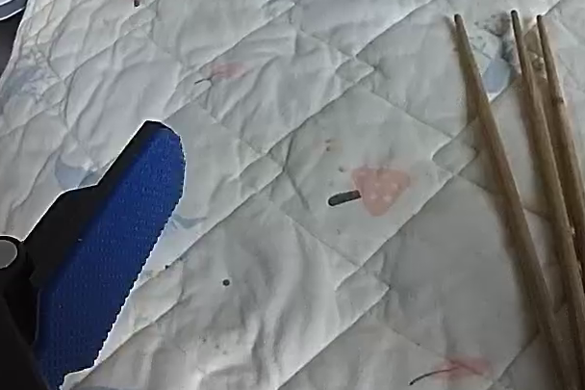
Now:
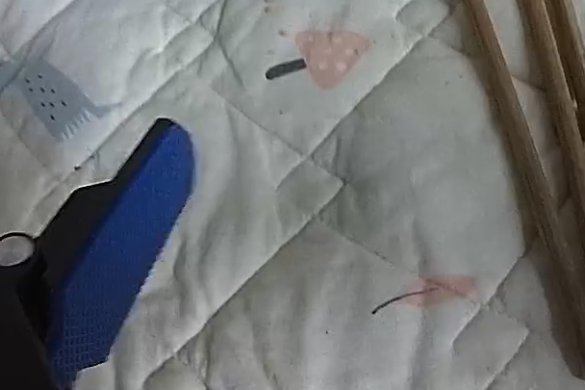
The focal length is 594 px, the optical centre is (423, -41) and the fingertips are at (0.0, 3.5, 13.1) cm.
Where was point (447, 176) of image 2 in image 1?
[469, 284]
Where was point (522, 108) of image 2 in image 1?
[531, 233]
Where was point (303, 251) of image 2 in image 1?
[357, 338]
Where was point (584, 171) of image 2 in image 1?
[577, 283]
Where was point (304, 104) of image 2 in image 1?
[358, 226]
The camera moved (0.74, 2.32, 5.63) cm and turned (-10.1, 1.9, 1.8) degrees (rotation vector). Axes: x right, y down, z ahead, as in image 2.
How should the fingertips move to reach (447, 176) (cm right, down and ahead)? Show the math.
In image 1: (469, 284)
Lens distortion: too large to triangulate
Estimated depth ≈ 17.9 cm
Right of the camera ≈ 0.8 cm
Down from the camera ≈ 6.8 cm
Offset = (right, down, depth) - fingertips = (0.8, 6.8, 17.9) - (0.0, 3.5, 13.1) = (0.8, 3.3, 4.8) cm
Would the fingertips close on that exact spot? no
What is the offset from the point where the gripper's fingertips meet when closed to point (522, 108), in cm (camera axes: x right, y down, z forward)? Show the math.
In image 1: (531, 233)
Lens distortion: too large to triangulate
Estimated depth ≈ 19.7 cm
Right of the camera ≈ 3.4 cm
Down from the camera ≈ 5.1 cm
Offset = (right, down, depth) - fingertips = (3.4, 5.1, 19.7) - (0.0, 3.5, 13.1) = (3.4, 1.6, 6.6) cm
Would the fingertips close on that exact spot? no
